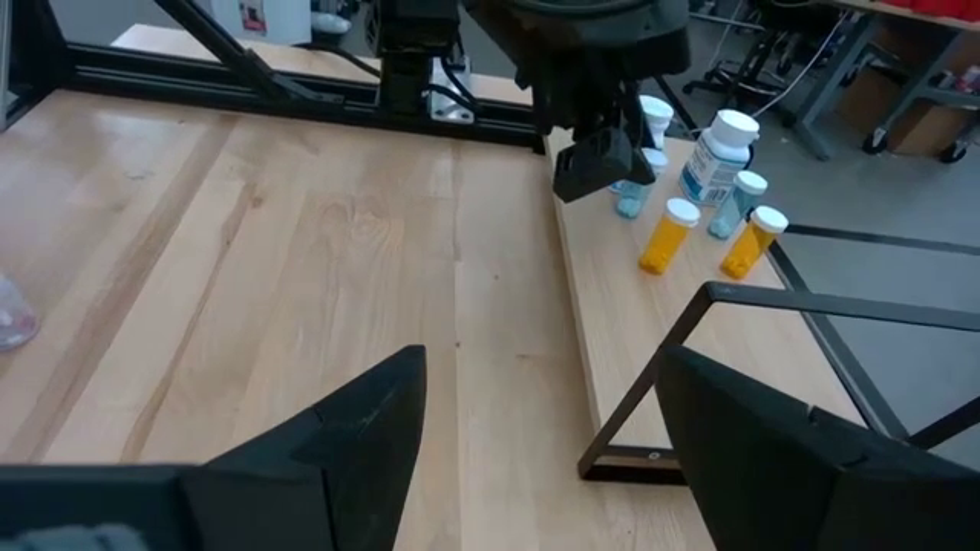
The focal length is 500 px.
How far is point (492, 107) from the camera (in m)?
0.608
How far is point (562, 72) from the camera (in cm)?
33.7
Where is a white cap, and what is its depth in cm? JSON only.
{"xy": [770, 221], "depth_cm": 38.6}
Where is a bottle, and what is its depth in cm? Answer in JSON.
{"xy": [740, 201], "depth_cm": 43.5}
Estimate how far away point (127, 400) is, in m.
0.305
